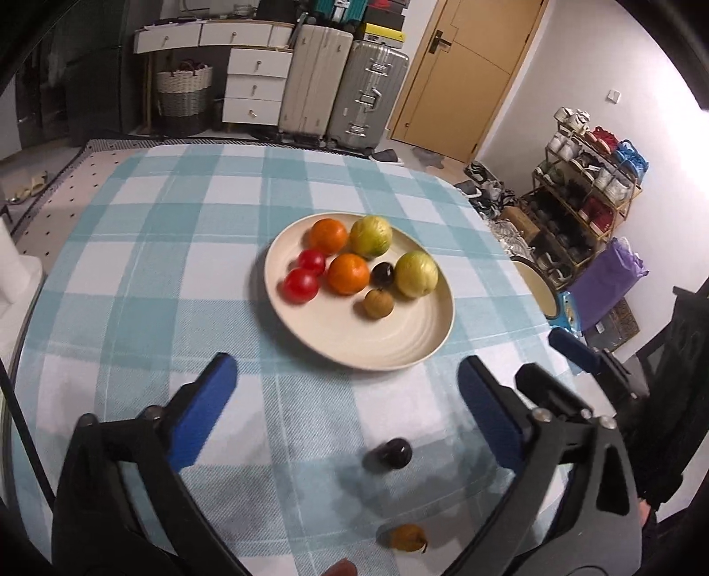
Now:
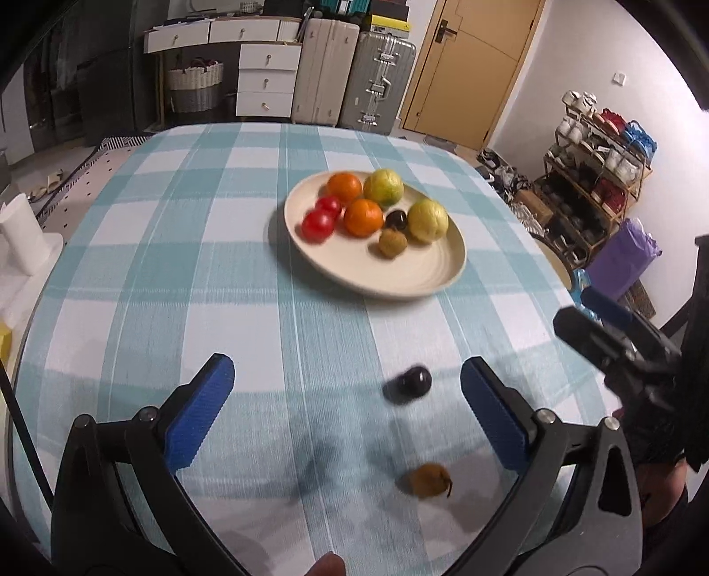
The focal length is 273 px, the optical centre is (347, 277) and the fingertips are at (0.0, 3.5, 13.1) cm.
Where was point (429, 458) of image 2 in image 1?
[407, 518]
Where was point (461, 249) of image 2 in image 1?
[449, 304]
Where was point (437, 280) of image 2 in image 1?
[423, 341]
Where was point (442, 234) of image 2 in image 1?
[430, 290]
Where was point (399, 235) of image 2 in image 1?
[386, 296]
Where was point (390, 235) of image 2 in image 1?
[376, 298]
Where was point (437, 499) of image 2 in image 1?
[413, 554]
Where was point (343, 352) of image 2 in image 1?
[326, 425]
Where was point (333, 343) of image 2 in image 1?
[316, 416]
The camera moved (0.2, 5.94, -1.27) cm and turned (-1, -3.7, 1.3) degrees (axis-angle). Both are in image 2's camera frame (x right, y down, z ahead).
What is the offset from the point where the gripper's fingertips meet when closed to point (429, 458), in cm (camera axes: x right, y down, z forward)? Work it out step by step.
In image 1: (407, 518)
Lens distortion: too large to triangulate
Depth by eye ≈ 17.4 cm
Right of the camera ≈ 6.5 cm
Down from the camera ≈ 14.3 cm
From the fingertips = (right, down, depth) - fingertips = (6.5, 14.3, 17.4) - (0.0, 3.5, 13.1) = (6.5, 10.8, 4.3) cm
Between the fingers? no
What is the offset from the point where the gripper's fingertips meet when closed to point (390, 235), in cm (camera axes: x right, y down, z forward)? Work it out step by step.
In image 1: (376, 298)
Lens distortion: small
Without the rotation = (376, 298) rotated by (1, 3.7, -1.3) degrees = (394, 293)
Parallax in y = 293 - 235 = 58 px
Pixels from centre = 293 - 277 = 16 px
Depth = (focal length × move down - pixels from centre × move ahead) / parallax = (273 × 5.94 - 16 × (-1.27)) / 58 = (1621.62 - (-20.32)) / 58 = 1641.94 / 58 = 28.3 cm
Right of the camera = (x - centre x) × depth / focal length = (390 - 347) × 28.3 / 273 = 4.5 cm
Down from the camera = (y - centre y) × depth / focal length = (235 - 277) × 28.3 / 273 = -4.4 cm
From the fingertips = (right, down, depth) - fingertips = (4.5, -4.4, 28.3) - (0.0, 3.5, 13.1) = (4.5, -7.9, 15.2) cm
Between the fingers? no
